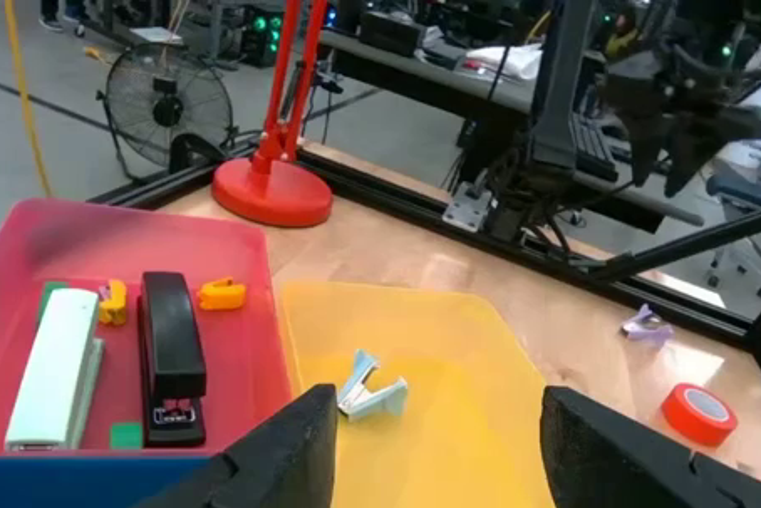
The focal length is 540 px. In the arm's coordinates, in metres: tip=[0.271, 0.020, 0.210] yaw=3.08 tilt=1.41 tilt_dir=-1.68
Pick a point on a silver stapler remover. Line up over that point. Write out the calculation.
Silver stapler remover: pixel (356, 399)
Where the gripper would land: below the picture
Gap right in the picture ≈ 0.022 m
Gap up in the picture ≈ 0.229 m
Picture right, in the arm's axes = (cos(yaw), sin(yaw)) = (cos(3.08), sin(3.08)) = (-0.998, 0.062)
Picture up, in the arm's axes = (-sin(yaw), cos(yaw)) = (-0.062, -0.998)
Move = gap right × picture right + gap up × picture up = 0.022 × (-0.998, 0.062) + 0.229 × (-0.062, -0.998) = (-0.036, -0.227) m
Goal = tip + move = (0.271, 0.020) + (-0.036, -0.227) = (0.235, -0.207) m
Distance to move = √((-0.036)² + (-0.227)²) = 0.230 m
Lined up to begin with (within 0.02 m)? 0.230 ≥ 0.02, so no
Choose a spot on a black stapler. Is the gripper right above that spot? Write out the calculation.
Black stapler: pixel (173, 351)
Where the gripper would land: below the picture
Gap right in the picture ≈ -0.102 m
Gap up in the picture ≈ 0.190 m
Picture right, in the arm's axes = (cos(yaw), sin(yaw)) = (cos(3.08), sin(3.08)) = (-0.998, 0.062)
Picture up, in the arm's axes = (-sin(yaw), cos(yaw)) = (-0.062, -0.998)
Move = gap right × picture right + gap up × picture up = -0.102 × (-0.998, 0.062) + 0.190 × (-0.062, -0.998) = (0.090, -0.196) m
Goal = tip + move = (0.271, 0.020) + (0.090, -0.196) = (0.361, -0.176) m
Distance to move = √(0.090² + (-0.196)²) = 0.216 m
Lined up (within 0.02 m)? 0.216 ≥ 0.02, so no
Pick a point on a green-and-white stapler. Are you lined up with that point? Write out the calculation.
Green-and-white stapler: pixel (56, 369)
Where the gripper would land: below the picture
Gap right in the picture ≈ -0.159 m
Gap up in the picture ≈ 0.164 m
Picture right, in the arm's axes = (cos(yaw), sin(yaw)) = (cos(3.08), sin(3.08)) = (-0.998, 0.062)
Picture up, in the arm's axes = (-sin(yaw), cos(yaw)) = (-0.062, -0.998)
Move = gap right × picture right + gap up × picture up = -0.159 × (-0.998, 0.062) + 0.164 × (-0.062, -0.998) = (0.149, -0.174) m
Goal = tip + move = (0.271, 0.020) + (0.149, -0.174) = (0.420, -0.154) m
Distance to move = √(0.149² + (-0.174)²) = 0.229 m
Lined up (within 0.02 m)? 0.229 ≥ 0.02, so no
